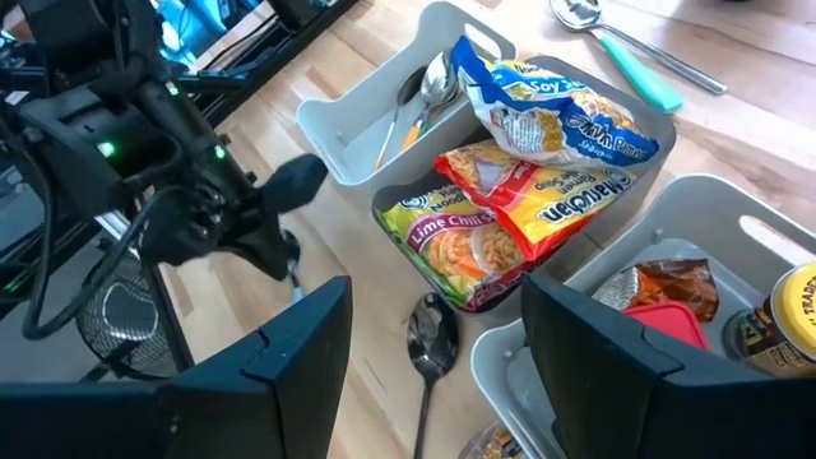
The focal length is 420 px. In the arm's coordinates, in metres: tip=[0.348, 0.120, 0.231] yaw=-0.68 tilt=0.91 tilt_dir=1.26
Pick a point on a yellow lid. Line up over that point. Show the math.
Yellow lid: at (794, 292)
Spot straight below the gripper: (554, 383)
Offset right in the image: about 0.121 m
Offset up in the image: about 0.025 m
Image right, in the arm's axes = (cos(yaw), sin(yaw)) = (cos(-0.68), sin(-0.68)) = (0.778, -0.629)
Image up, in the arm's axes = (-sin(yaw), cos(yaw)) = (0.629, 0.778)
Move = offset right * image right + offset up * image up = 0.121 * (0.778, -0.629) + 0.025 * (0.629, 0.778) = (0.110, -0.057) m
New position = tip + move = (0.348, 0.120) + (0.110, -0.057) = (0.458, 0.063) m
Length of the move = sqrt(0.110^2 + (-0.057)^2) = 0.124 m
Lined up already (within 0.02 m)? 0.124 >= 0.02, so no
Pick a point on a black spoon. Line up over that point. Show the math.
Black spoon: at (431, 325)
Spot straight below the gripper: (554, 383)
Offset right in the image: about -0.083 m
Offset up in the image: about 0.044 m
Image right, in the arm's axes = (cos(yaw), sin(yaw)) = (cos(-0.68), sin(-0.68)) = (0.778, -0.629)
Image up, in the arm's axes = (-sin(yaw), cos(yaw)) = (0.629, 0.778)
Move = offset right * image right + offset up * image up = -0.083 * (0.778, -0.629) + 0.044 * (0.629, 0.778) = (-0.037, 0.086) m
New position = tip + move = (0.348, 0.120) + (-0.037, 0.086) = (0.311, 0.206) m
Length of the move = sqrt((-0.037)^2 + 0.086^2) = 0.094 m
Lined up already (within 0.02 m)? 0.094 >= 0.02, so no
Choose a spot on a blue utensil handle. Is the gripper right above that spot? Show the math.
Blue utensil handle: at (655, 91)
Spot straight below the gripper: (554, 383)
Offset right in the image: about 0.122 m
Offset up in the image: about 0.236 m
Image right, in the arm's axes = (cos(yaw), sin(yaw)) = (cos(-0.68), sin(-0.68)) = (0.778, -0.629)
Image up, in the arm's axes = (-sin(yaw), cos(yaw)) = (0.629, 0.778)
Move = offset right * image right + offset up * image up = 0.122 * (0.778, -0.629) + 0.236 * (0.629, 0.778) = (0.243, 0.107) m
New position = tip + move = (0.348, 0.120) + (0.243, 0.107) = (0.591, 0.227) m
Length of the move = sqrt(0.243^2 + 0.107^2) = 0.266 m
Lined up (within 0.02 m)? 0.266 >= 0.02, so no
